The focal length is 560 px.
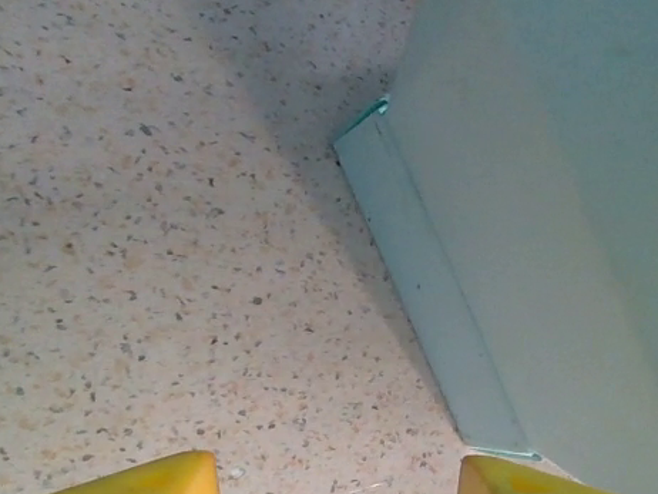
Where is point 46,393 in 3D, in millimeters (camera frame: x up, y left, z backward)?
(-45, 87, -167)

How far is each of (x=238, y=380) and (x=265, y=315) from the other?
2.7 centimetres

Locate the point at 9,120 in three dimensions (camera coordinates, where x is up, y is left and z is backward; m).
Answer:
(0.041, 0.103, -0.181)

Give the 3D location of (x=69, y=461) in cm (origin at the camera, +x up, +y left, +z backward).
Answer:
(-6.6, 8.0, -16.6)

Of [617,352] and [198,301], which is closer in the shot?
[617,352]

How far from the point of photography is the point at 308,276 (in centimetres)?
22.5

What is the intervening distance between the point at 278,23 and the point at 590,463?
0.693ft

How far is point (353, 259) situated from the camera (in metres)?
0.238

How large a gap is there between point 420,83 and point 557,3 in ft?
0.200

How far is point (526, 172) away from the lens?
0.501 feet

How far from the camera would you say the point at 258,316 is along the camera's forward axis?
0.210m

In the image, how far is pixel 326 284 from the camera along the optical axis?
228 mm

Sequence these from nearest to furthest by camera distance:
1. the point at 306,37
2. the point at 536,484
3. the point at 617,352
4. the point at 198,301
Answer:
1. the point at 536,484
2. the point at 617,352
3. the point at 198,301
4. the point at 306,37

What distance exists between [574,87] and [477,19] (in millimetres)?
33

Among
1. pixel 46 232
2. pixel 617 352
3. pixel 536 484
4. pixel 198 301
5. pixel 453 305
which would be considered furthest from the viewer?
pixel 453 305

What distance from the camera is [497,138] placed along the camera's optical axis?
0.157 m

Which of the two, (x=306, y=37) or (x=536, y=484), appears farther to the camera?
(x=306, y=37)

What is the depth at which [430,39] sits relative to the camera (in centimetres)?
16.9

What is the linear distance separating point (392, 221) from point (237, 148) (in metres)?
0.069

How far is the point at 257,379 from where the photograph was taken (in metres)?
0.203

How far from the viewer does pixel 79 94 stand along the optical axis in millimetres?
195

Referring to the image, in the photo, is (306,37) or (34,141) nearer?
(34,141)

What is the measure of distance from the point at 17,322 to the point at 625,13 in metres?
0.179
